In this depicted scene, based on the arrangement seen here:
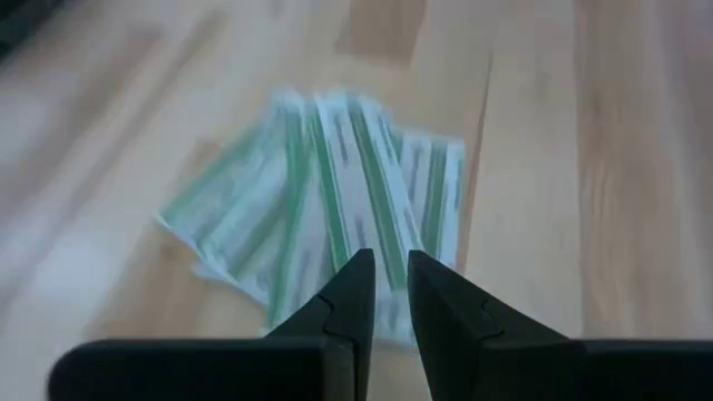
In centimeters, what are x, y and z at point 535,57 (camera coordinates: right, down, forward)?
(9.9, -8.1, 20.0)

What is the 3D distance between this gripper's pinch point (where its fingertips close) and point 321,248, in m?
0.041

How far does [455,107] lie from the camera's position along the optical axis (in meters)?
0.185

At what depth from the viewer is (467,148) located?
0.562 feet

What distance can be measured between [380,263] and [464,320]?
0.075 m

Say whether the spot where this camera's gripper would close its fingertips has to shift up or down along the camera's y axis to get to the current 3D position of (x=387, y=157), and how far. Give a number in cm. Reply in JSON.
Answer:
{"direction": "up", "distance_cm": 3.8}

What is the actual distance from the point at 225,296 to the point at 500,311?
0.354 feet

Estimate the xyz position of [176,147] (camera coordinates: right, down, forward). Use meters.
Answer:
(-0.090, -0.027, 0.179)

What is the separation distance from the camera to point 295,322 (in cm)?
6.4

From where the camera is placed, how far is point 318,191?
15.4 cm

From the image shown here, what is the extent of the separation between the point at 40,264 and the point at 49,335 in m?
0.033

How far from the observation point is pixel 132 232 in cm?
15.7

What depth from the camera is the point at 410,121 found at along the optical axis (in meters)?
0.181

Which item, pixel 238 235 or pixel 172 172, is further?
pixel 172 172

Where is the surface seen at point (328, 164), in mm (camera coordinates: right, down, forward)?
(-13, -16, 159)

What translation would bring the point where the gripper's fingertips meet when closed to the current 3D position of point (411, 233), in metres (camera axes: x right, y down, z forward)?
(0.011, -0.006, 0.036)

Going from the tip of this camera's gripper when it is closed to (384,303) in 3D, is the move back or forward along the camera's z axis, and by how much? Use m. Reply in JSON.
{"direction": "forward", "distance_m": 0.024}

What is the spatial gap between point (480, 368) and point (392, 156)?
0.372 ft

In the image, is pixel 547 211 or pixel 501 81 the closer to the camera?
pixel 547 211

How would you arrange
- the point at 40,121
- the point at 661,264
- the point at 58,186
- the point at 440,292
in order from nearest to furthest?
the point at 440,292 < the point at 661,264 < the point at 58,186 < the point at 40,121

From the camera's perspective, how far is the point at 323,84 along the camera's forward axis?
197 millimetres

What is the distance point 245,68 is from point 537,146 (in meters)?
0.161

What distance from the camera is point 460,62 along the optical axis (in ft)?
0.659

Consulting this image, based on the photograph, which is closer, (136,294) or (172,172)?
(136,294)

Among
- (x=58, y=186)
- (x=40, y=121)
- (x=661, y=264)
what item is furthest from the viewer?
(x=40, y=121)

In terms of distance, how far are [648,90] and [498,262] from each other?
0.432 feet

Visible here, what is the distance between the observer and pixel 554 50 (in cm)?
20.3
